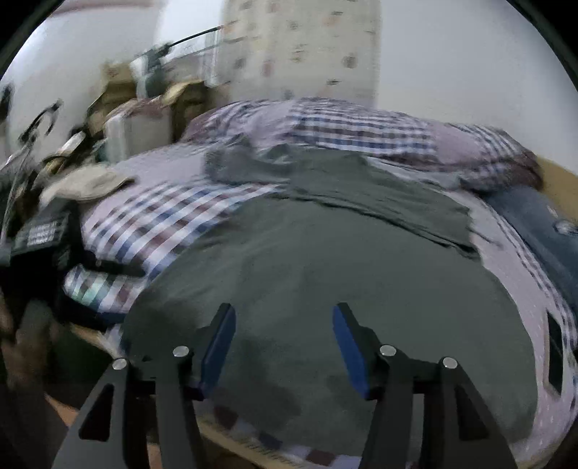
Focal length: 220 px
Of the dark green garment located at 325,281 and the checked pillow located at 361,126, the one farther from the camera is the checked pillow.
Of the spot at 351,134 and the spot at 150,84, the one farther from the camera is the spot at 150,84.
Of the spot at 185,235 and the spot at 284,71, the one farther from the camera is the spot at 284,71.
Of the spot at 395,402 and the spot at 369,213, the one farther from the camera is the spot at 369,213.
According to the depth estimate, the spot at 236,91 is 1.314m from the camera.
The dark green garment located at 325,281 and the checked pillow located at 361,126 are 0.834m apart.
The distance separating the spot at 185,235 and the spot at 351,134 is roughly 0.819m.
